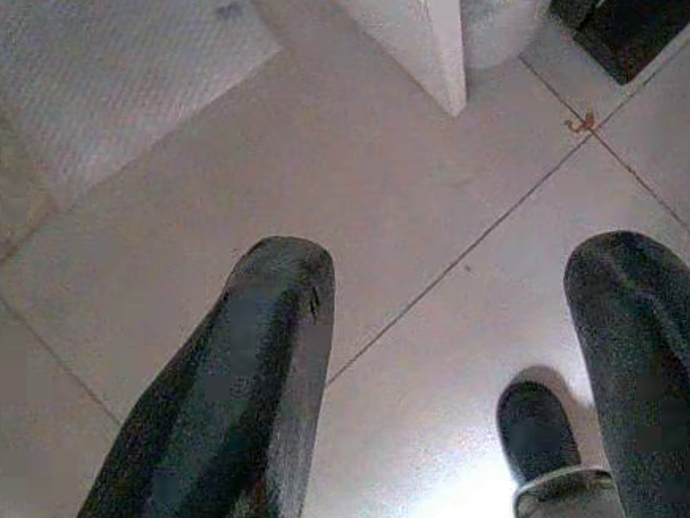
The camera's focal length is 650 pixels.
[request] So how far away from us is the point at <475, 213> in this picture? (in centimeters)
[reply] 63.9
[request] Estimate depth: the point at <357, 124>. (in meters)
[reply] 0.655
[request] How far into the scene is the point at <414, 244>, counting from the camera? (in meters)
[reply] 0.649
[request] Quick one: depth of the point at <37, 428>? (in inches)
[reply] 28.0
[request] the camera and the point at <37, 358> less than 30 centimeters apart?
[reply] No.
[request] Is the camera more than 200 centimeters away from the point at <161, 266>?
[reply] No.
